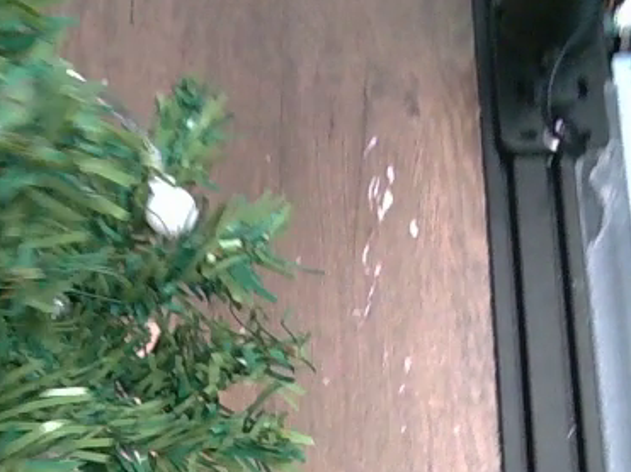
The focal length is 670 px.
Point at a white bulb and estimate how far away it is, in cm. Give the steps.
Location: (170, 209)
Endpoints: (172, 182), (172, 236)
Size in the image = 236 - 182 = 54 px
Real size ~ 1.7 cm
Depth = focal length * real size / size in the image = 670 * 1.7 / 54 = 21.1 cm
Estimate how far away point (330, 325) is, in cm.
42.5
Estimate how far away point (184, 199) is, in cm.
20.4
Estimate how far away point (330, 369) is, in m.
0.42
